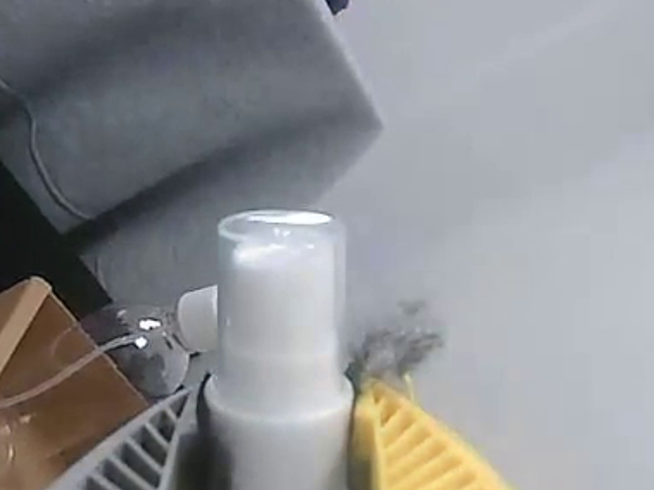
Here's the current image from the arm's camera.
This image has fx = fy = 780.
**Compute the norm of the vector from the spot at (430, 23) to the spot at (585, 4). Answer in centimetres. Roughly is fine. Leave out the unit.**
24

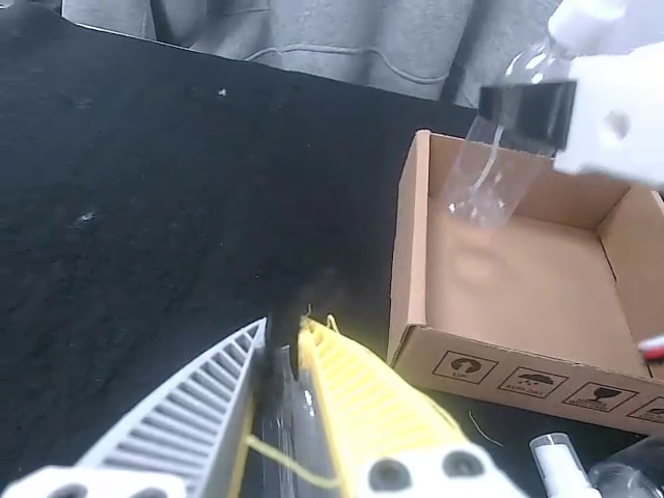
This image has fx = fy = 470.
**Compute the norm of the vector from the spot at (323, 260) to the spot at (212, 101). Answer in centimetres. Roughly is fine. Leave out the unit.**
18

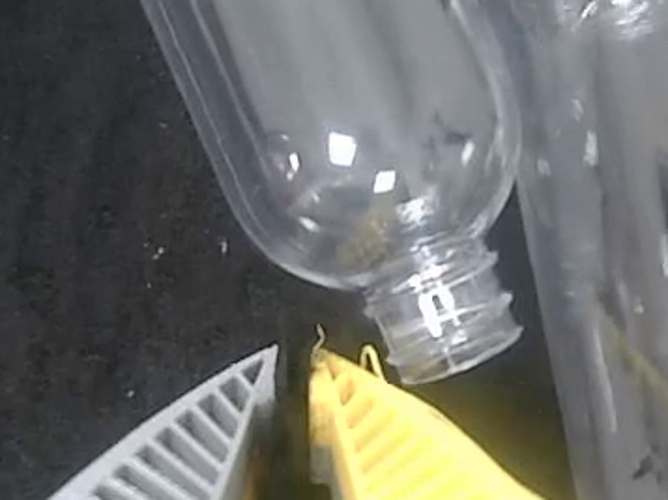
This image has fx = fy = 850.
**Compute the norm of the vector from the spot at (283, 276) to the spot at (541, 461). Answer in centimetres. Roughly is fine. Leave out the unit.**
5

